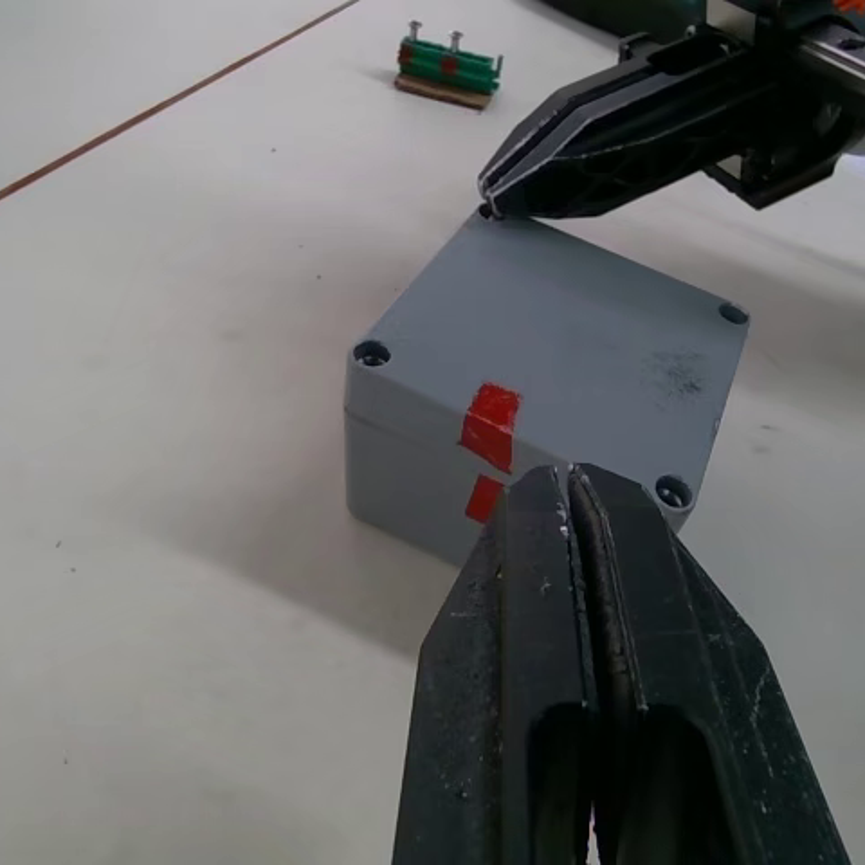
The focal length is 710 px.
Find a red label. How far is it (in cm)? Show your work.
Position in the image: (489, 422)
Edge pixels: (485, 457), (495, 384)
Apparent size = sqrt((495 - 485)**2 + (457 - 384)**2) = 74 px
Physical size ~ 1.5 cm
Distance = focal length * physical size / apparent size = 710 * 1.5 / 74 = 14.4 cm
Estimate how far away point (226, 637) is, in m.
0.155
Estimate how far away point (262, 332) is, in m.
0.214
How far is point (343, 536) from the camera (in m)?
0.176
